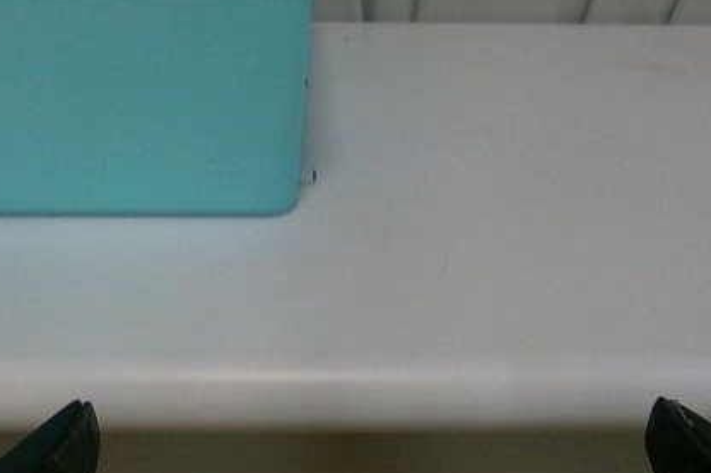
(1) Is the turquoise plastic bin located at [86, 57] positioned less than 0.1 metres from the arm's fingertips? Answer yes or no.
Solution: no
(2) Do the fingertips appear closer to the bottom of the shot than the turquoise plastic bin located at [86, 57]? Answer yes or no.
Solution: yes
